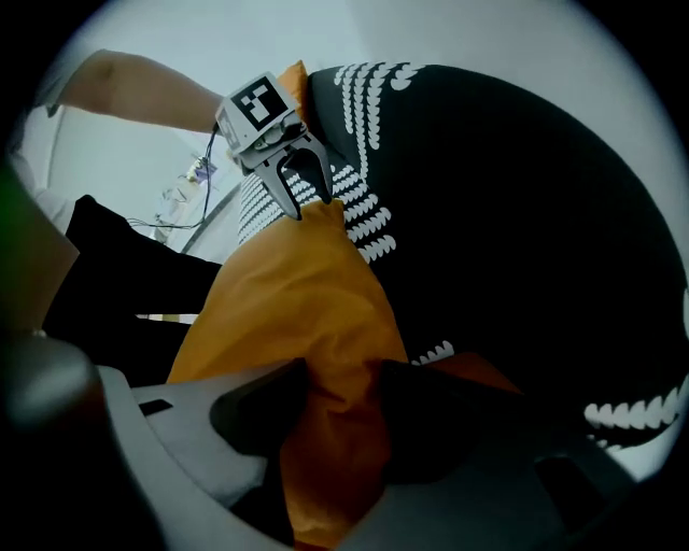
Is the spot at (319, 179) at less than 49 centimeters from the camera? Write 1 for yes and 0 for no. 1
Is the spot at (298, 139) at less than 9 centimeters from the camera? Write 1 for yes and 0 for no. 0
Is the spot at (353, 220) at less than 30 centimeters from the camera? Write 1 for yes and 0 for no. 0
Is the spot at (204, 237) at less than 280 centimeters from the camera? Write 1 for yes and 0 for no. 1
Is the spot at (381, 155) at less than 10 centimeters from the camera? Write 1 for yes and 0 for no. 0
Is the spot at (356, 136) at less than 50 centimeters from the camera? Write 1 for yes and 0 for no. 1
